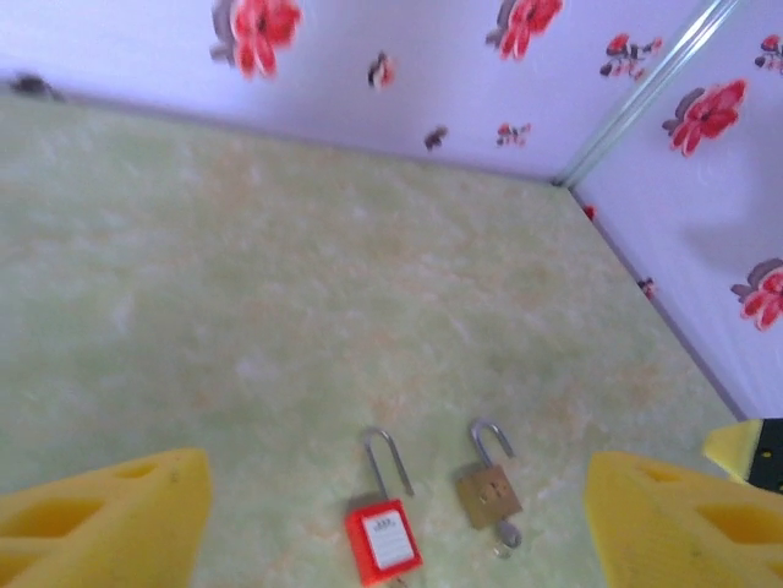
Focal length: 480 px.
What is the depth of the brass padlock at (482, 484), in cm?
39.7
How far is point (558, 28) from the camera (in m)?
0.634
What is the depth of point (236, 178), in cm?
50.2
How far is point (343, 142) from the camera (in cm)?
65.9
